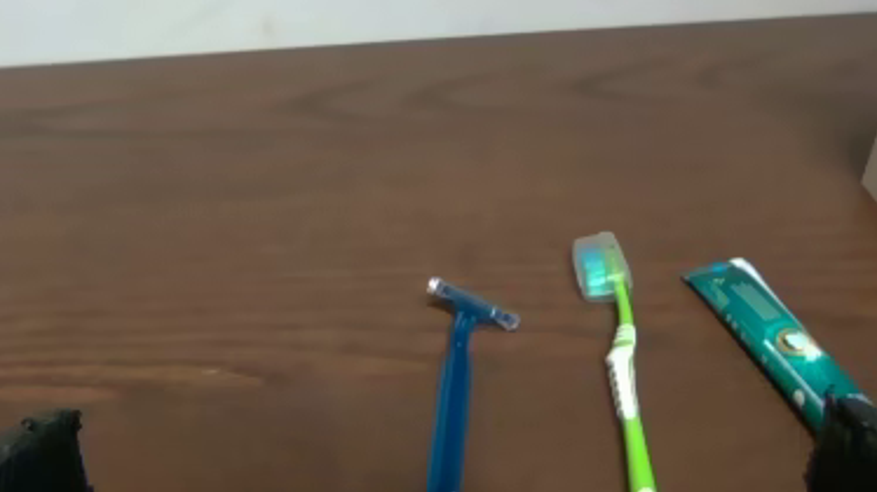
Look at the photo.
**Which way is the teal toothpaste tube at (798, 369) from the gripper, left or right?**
right

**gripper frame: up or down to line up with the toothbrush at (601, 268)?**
down

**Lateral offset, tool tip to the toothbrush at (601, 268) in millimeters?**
80 mm right

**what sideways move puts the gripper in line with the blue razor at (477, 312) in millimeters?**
21 mm right

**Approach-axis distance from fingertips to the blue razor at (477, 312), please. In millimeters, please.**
215 mm

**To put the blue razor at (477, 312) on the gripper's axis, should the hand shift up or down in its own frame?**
down

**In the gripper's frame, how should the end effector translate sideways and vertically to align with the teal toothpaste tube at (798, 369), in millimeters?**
146 mm right; 129 mm down

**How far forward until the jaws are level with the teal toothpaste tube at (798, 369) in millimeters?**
166 mm

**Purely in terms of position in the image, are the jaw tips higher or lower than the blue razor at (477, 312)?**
lower

